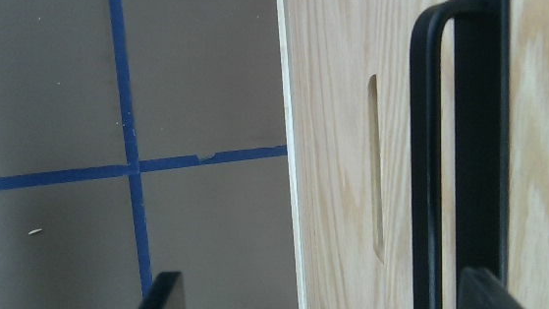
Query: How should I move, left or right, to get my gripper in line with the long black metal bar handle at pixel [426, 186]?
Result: Right.
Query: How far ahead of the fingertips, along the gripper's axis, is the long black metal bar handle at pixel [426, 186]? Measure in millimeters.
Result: 34 millimetres.
